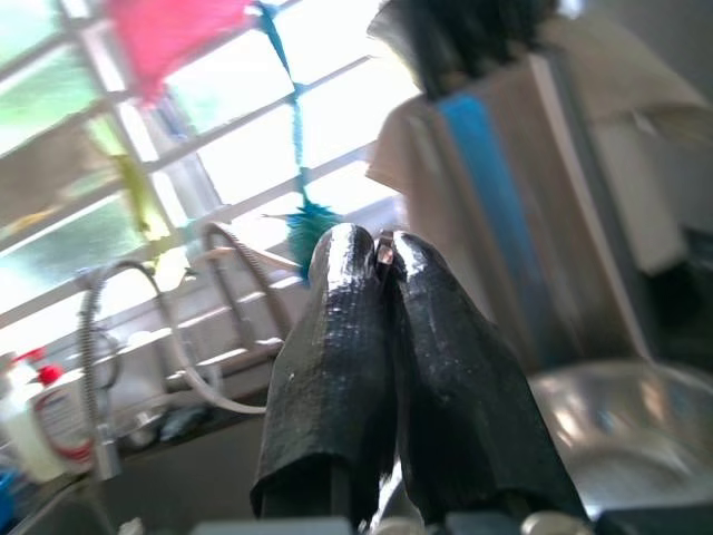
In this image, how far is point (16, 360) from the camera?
671 mm

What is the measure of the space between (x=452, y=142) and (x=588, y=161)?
3.63 inches

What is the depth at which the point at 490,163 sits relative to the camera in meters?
0.31

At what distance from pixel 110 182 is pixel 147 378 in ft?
1.00

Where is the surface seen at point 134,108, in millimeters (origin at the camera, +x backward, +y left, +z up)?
(-638, 324, 219)

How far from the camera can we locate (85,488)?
638 millimetres

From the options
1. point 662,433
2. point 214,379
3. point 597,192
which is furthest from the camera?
point 214,379

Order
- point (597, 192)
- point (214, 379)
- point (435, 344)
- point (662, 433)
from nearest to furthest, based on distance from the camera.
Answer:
point (435, 344)
point (662, 433)
point (597, 192)
point (214, 379)

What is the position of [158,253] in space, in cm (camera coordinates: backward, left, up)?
(-61.5, 27.7, 0.9)

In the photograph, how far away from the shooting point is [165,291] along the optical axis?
59.7cm

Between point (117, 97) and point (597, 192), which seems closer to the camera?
point (597, 192)

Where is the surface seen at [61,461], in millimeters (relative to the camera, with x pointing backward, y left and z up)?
(-670, 453, -310)

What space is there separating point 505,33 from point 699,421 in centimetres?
27.2

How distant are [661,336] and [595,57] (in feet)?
0.80

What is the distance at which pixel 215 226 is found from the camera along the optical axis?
0.53m

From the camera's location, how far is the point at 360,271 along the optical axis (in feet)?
0.25

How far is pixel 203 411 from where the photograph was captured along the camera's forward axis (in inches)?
24.65

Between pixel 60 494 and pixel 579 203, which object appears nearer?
pixel 579 203

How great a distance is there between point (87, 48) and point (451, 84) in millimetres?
574

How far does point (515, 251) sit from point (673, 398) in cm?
13.2

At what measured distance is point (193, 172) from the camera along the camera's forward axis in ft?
2.12

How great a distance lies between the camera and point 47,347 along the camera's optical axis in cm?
67.5
